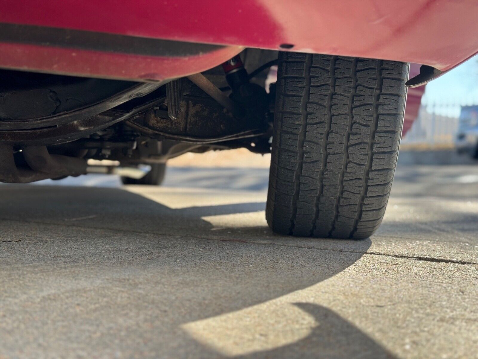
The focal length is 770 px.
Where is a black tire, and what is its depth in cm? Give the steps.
Location: (334, 144)
Opposite edges: (317, 236), (349, 58)
Size in pixels = √((349 − 317)² + (236 − 58)²) = 181 px
Physical size ≈ 34.5 cm
Depth = focal length × physical size / size in pixels = 770 × 34.5 / 181 = 146.8 cm
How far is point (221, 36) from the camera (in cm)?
117.9
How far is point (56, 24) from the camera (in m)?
1.141
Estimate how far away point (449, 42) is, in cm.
128.5
